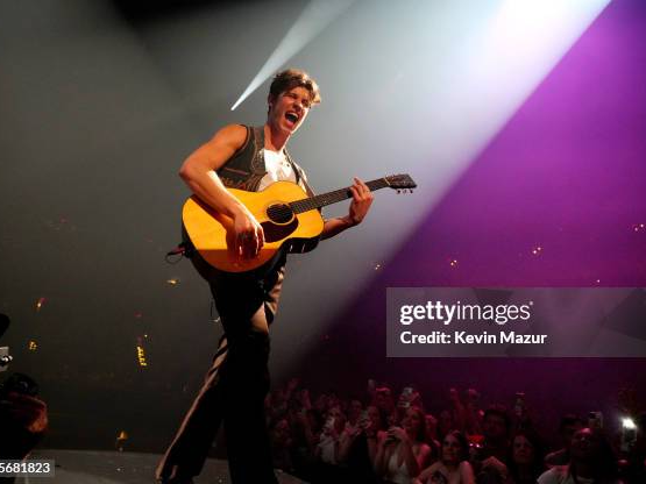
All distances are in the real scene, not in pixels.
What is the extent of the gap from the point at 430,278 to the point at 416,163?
2.67 feet

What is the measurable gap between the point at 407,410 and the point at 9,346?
313 cm

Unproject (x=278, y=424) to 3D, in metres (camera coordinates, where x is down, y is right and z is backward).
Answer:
(1.20, -0.29, -4.70)

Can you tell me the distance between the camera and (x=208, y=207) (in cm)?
313

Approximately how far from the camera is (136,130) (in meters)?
5.27

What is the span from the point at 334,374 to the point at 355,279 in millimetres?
674

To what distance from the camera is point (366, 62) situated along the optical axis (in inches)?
195

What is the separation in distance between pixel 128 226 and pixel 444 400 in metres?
2.59

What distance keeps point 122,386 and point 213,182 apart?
8.69 ft

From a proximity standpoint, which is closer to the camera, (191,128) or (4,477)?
(4,477)

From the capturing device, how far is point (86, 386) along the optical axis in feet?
17.2

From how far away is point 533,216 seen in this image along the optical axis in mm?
4739

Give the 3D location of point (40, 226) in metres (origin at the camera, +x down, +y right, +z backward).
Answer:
(-0.12, -2.07, -5.21)

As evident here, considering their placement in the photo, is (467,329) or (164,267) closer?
(467,329)

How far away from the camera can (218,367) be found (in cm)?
299

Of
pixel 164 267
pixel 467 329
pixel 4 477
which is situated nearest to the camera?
pixel 4 477

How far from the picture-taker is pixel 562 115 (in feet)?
15.7

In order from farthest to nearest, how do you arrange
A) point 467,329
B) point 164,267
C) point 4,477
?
point 164,267 > point 467,329 > point 4,477

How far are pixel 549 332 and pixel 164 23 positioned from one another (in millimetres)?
3410

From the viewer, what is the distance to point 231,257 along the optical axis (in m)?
3.08

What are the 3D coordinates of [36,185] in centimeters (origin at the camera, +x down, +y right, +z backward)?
(-41, -210, -521)

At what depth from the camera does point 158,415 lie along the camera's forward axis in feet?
16.8

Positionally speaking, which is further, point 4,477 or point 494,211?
point 494,211
